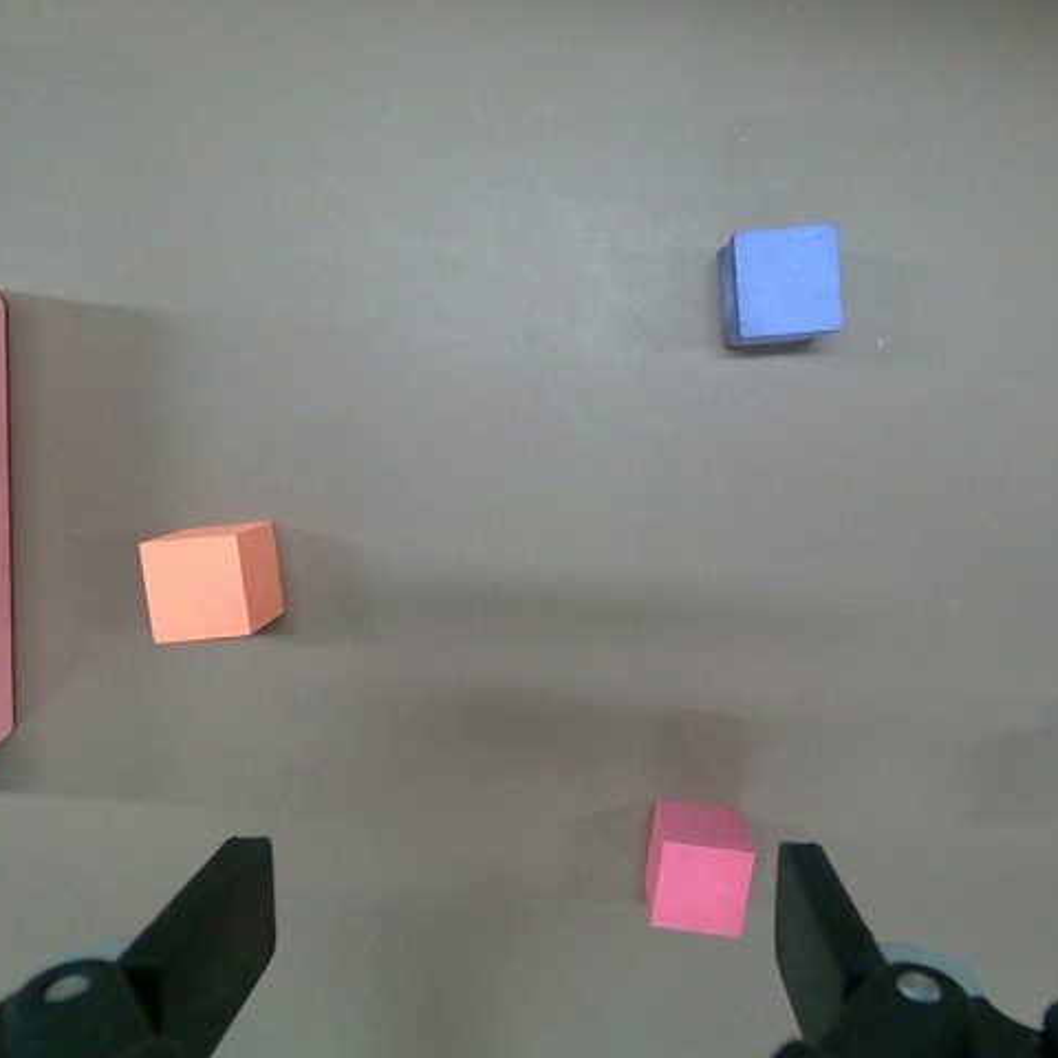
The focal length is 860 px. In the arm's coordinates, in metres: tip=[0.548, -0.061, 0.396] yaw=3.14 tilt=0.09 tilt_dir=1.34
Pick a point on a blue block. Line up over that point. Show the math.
Blue block: at (779, 274)
Going straight down, the gripper lands at: (578, 528)
Gap right in the picture ≈ 0.117 m
Gap up in the picture ≈ 0.151 m
Picture right, in the arm's axes = (cos(yaw), sin(yaw)) = (cos(3.14), sin(3.14)) = (-1.000, 0.002)
Picture up, in the arm's axes = (-sin(yaw), cos(yaw)) = (-0.002, -1.000)
Move = gap right × picture right + gap up × picture up = 0.117 × (-1.000, 0.002) + 0.151 × (-0.002, -1.000) = (-0.117, -0.151) m
New position = tip + move = (0.548, -0.061) + (-0.117, -0.151) = (0.431, -0.212) m
Length of the move = √((-0.117)² + (-0.151)²) = 0.191 m
Lined up before the move (within 0.02 m)? 0.191 ≥ 0.02, so no
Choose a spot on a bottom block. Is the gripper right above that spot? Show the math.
Bottom block: at (699, 847)
Going straight down, the gripper lands at: (578, 528)
Gap right in the picture ≈ 0.072 m
Gap up in the picture ≈ -0.193 m
Picture right, in the arm's axes = (cos(yaw), sin(yaw)) = (cos(3.14), sin(3.14)) = (-1.000, 0.002)
Picture up, in the arm's axes = (-sin(yaw), cos(yaw)) = (-0.002, -1.000)
Move = gap right × picture right + gap up × picture up = 0.072 × (-1.000, 0.002) + (-0.193) × (-0.002, -1.000) = (-0.072, 0.193) m
New position = tip + move = (0.548, -0.061) + (-0.072, 0.193) = (0.476, 0.132) m
Length of the move = √((-0.072)² + 0.193²) = 0.206 m
Lined up (within 0.02 m)? 0.206 ≥ 0.02, so no
